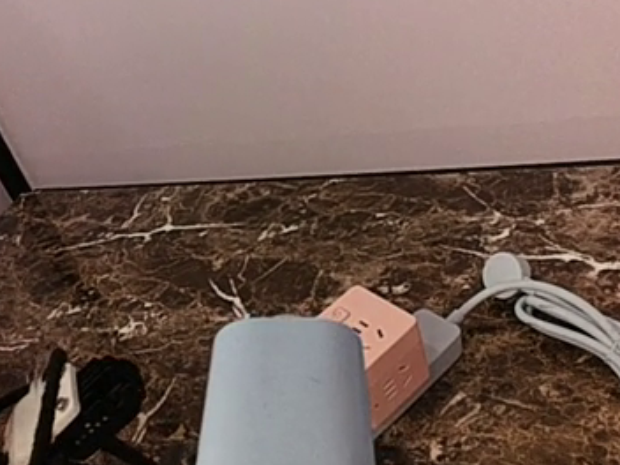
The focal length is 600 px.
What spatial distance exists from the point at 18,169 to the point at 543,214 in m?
0.81

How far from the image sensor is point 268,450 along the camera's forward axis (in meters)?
0.08

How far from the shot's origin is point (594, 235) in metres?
0.50

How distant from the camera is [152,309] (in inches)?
23.27

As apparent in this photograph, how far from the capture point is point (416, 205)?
1.988 feet

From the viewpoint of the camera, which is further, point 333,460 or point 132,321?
point 132,321

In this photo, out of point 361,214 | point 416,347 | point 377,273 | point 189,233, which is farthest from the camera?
point 189,233

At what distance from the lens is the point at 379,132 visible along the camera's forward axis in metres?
0.67

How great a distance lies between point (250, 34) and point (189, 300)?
0.29 m

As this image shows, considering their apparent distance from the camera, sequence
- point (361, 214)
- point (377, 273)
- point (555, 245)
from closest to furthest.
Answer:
1. point (555, 245)
2. point (377, 273)
3. point (361, 214)

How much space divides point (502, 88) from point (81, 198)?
1.931 ft

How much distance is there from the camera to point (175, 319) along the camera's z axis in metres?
0.57

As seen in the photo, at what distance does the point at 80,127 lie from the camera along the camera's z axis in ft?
2.66

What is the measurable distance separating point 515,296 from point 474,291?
0.04m

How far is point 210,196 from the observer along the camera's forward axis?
0.73 meters

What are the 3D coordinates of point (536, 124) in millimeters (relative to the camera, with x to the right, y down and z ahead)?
(238, -109, 596)

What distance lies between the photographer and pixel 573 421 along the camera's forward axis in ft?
1.22

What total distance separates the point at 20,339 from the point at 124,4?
404mm

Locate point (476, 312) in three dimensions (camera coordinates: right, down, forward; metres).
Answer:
(0.133, 0.066, 0.473)

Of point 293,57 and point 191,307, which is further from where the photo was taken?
point 293,57

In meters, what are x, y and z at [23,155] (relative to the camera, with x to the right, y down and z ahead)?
(-0.467, -0.118, 0.905)

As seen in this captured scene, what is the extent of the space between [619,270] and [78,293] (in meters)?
0.55

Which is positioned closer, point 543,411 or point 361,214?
point 543,411
